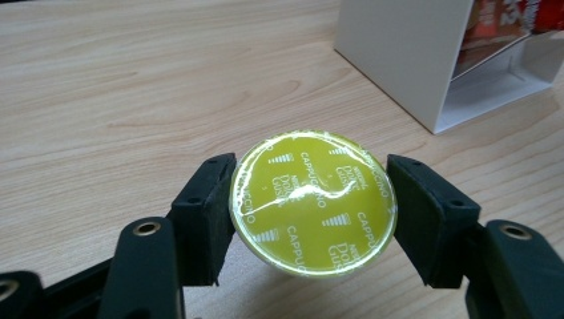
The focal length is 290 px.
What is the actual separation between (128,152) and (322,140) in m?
0.138

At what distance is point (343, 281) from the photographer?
0.434 feet

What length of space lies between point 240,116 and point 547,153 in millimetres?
208

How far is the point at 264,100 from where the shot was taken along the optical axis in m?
0.215

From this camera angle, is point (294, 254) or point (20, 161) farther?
point (20, 161)

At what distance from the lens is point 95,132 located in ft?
0.611

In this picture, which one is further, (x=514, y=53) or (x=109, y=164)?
(x=514, y=53)

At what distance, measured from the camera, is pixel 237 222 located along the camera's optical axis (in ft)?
0.253

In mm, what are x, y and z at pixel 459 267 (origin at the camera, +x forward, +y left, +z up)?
(71, -45, -27)

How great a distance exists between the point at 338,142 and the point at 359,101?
142 millimetres

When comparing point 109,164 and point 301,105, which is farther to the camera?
point 301,105

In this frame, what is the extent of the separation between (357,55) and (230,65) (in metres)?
0.106

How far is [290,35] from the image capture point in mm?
282

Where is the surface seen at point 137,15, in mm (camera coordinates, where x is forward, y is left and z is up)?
(296, 148, 149)

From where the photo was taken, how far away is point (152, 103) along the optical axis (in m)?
0.208

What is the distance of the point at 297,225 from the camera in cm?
7.7

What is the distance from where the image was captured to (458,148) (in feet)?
0.624
